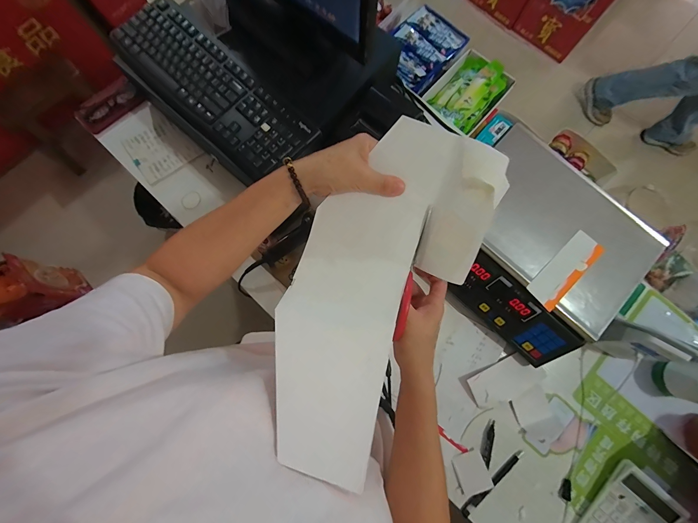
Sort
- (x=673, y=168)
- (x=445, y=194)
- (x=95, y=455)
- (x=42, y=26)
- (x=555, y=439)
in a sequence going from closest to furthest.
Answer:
(x=95, y=455), (x=445, y=194), (x=555, y=439), (x=42, y=26), (x=673, y=168)

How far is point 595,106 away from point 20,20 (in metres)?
2.552

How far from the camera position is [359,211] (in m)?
0.365

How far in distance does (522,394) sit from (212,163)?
2.550 ft

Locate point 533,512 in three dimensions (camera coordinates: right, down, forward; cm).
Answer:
(33.7, 45.7, 54.8)

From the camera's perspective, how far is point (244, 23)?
2.031 ft

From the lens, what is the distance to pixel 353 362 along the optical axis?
0.966ft

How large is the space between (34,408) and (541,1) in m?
2.240

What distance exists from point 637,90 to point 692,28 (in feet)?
2.716

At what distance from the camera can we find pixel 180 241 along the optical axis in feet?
1.075

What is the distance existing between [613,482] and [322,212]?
70.2 centimetres

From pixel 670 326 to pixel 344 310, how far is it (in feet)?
2.248

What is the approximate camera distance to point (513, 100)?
1446 mm

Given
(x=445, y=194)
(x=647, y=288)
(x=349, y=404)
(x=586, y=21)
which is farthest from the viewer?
(x=586, y=21)

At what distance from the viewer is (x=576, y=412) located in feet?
1.879

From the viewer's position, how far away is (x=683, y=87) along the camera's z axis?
123.5cm

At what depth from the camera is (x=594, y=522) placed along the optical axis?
20.99 inches

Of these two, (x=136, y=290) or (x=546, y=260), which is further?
(x=546, y=260)

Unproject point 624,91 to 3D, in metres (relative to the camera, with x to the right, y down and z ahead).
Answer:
(1.292, -0.798, 1.409)

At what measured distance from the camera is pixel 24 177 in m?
1.487

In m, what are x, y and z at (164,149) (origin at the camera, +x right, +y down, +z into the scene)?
(-0.421, -0.255, 0.686)

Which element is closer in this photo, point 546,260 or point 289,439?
point 289,439

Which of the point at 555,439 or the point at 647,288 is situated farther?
the point at 647,288
